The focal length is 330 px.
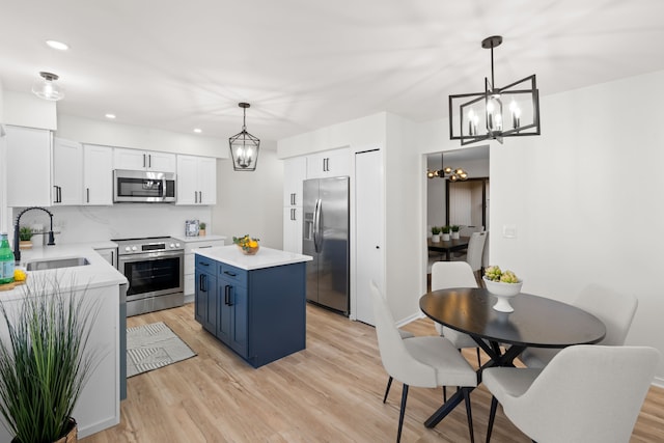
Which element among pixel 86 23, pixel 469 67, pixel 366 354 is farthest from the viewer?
pixel 366 354

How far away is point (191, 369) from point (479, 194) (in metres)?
7.24

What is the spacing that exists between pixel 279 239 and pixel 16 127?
395cm

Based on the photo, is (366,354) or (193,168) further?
(193,168)

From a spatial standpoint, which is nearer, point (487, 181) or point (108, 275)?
point (108, 275)

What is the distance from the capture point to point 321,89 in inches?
121

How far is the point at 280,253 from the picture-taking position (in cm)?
343

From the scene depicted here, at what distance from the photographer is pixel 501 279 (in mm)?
2066

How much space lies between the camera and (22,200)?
3291 millimetres

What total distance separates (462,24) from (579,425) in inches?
81.7

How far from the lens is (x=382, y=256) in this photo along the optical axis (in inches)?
150

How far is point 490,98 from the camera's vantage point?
1.84m

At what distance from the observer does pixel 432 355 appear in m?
2.07

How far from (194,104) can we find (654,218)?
425 cm

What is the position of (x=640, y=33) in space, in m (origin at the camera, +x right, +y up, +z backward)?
(1.89, 1.15, -2.04)

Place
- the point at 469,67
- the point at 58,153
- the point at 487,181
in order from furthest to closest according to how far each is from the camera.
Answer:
the point at 487,181
the point at 58,153
the point at 469,67

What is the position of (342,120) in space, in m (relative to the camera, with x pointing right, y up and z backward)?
(0.13, 1.24, -4.12)

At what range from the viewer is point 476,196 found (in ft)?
26.4

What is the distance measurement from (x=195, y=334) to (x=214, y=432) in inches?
66.5

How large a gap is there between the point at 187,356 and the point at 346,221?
88.3 inches

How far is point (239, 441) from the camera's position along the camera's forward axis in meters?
2.00

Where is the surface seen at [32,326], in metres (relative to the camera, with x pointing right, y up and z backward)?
(-1.41, -0.49, -1.57)
